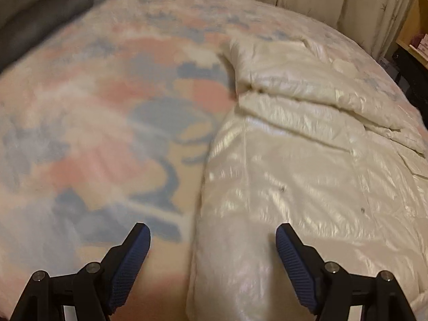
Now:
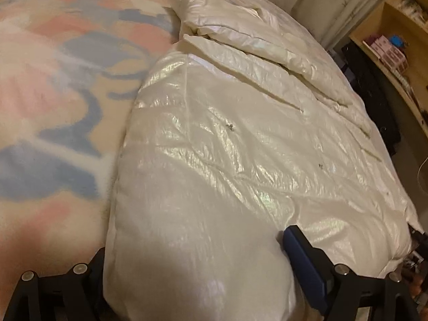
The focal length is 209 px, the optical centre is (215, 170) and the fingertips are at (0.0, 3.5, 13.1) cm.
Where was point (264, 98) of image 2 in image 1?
[315, 148]
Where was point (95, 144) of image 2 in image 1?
[176, 206]
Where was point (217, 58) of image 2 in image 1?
[270, 118]
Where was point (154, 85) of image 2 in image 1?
[220, 156]
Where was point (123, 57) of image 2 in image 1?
[189, 122]
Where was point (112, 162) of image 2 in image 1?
[192, 219]
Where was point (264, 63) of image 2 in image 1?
[315, 108]
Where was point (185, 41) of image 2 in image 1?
[241, 106]
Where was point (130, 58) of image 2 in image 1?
[195, 122]
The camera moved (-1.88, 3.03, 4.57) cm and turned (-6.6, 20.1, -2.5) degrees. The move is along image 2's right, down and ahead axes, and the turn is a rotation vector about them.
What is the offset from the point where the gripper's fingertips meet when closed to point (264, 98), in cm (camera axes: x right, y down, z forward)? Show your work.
Match in image 1: (315, 148)
Lens distortion: too large to triangulate
Depth ≈ 23.0 cm
Right of the camera ≈ 5.7 cm
Down from the camera ≈ -8.4 cm
From the fingertips = (right, down, depth) − fingertips = (5.7, -8.4, 23.0) − (0.0, 3.5, 13.1) = (5.7, -11.9, 9.9) cm
Between the fingers? no
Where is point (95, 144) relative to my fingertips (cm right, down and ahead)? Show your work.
Match in image 1: (176, 206)
Lens distortion: too large to triangulate
Depth ≈ 13.8 cm
Right of the camera ≈ -9.1 cm
Down from the camera ≈ -1.9 cm
From the fingertips = (right, down, depth) − fingertips = (-9.1, -1.9, 13.8) − (0.0, 3.5, 13.1) = (-9.1, -5.4, 0.7) cm
Between the fingers? no
